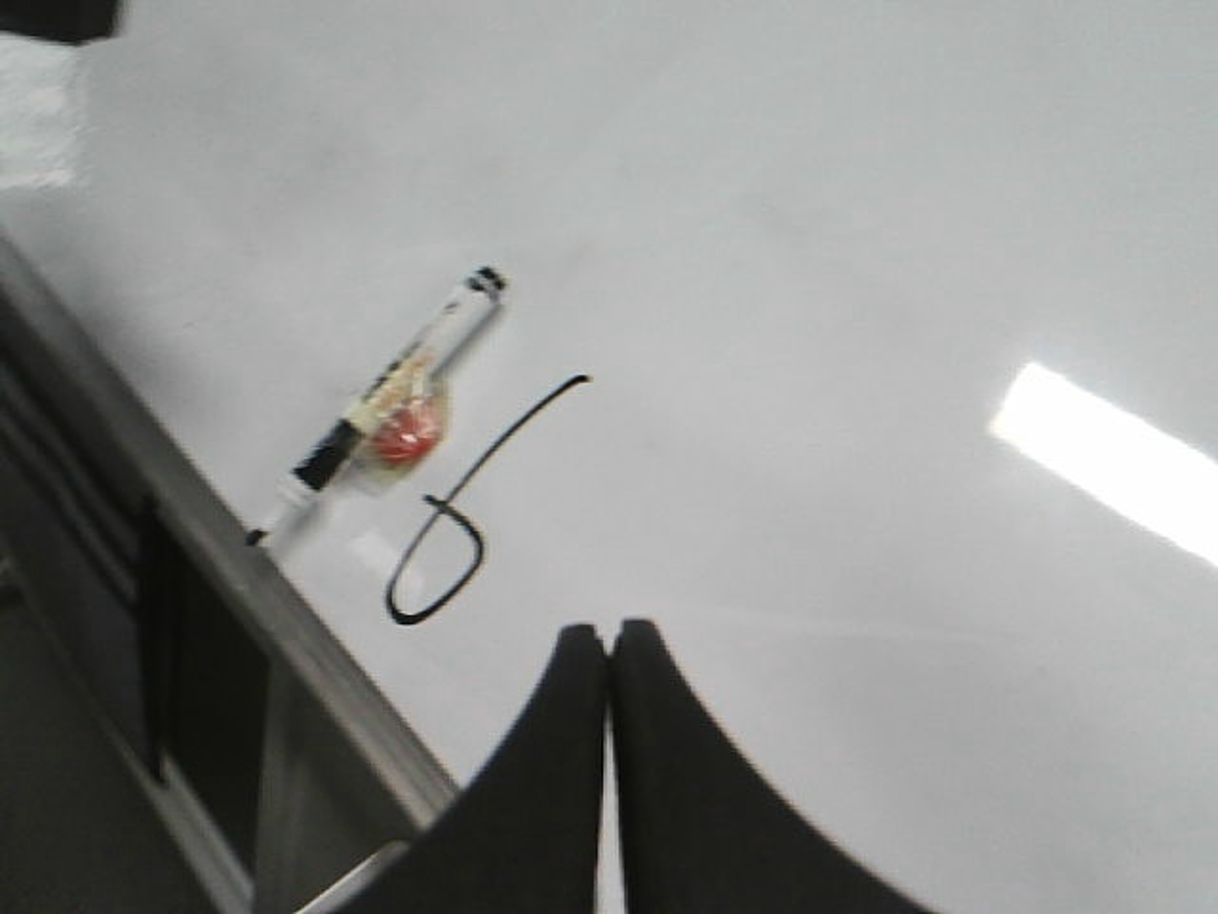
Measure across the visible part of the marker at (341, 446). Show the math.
True size ≈ 14.4 cm
Opposite edges: (252, 544), (499, 275)
Size in the image = √((499 − 252)² + (544 − 275)²) = 365 px
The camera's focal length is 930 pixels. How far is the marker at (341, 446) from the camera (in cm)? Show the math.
Distance from the camera = focal length × true size / size in the image = 930 × 14.4 / 365 = 36.7 cm
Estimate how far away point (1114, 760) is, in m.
0.281
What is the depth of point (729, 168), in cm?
38.5
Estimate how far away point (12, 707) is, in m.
1.211
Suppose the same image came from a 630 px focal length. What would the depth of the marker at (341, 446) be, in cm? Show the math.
Distance from the camera = focal length × true size / size in the image = 630 × 14.4 / 365 = 24.9 cm
